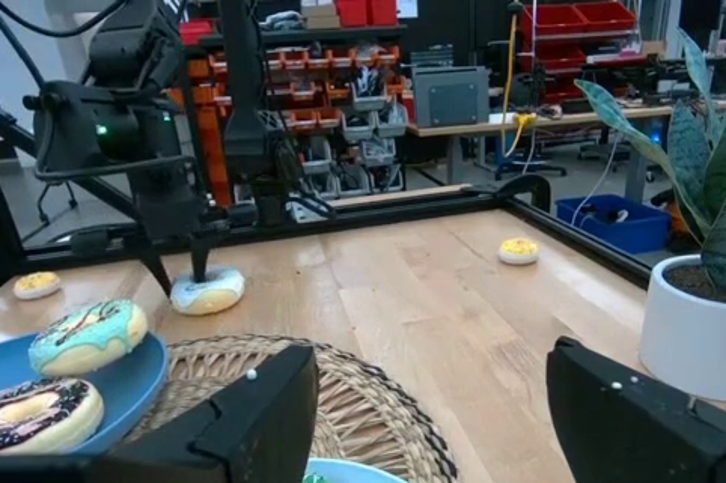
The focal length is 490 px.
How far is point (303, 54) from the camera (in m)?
2.054
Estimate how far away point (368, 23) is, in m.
2.070
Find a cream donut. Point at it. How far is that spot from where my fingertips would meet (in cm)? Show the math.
Where the fingertips would meet: pixel (434, 358), depth ≈ 10.9 cm
Cream donut: pixel (199, 298), depth ≈ 50.9 cm
Forward = object depth - fingertip depth = 50.9 - 10.9 = 40.0 cm
Right of the fingertips ≈ -20.7 cm
Down from the fingertips ≈ 0.6 cm
Distance = √(forward² + right² + down²) = √(40.0² + (-20.7)² + 0.6²) = 45.0 cm
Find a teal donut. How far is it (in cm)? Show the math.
Pixel: (92, 325)
Edge pixels: (28, 348), (128, 323)
Span in the image = √((128 - 28)² + (348 - 323)²) = 103 px
Real span ≈ 7.4 cm
Depth = focal length × real span / span in the image = 490 × 7.4 / 103 = 35.2 cm
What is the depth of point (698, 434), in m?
0.064
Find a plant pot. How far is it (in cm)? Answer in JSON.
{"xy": [716, 345], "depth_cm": 32.8}
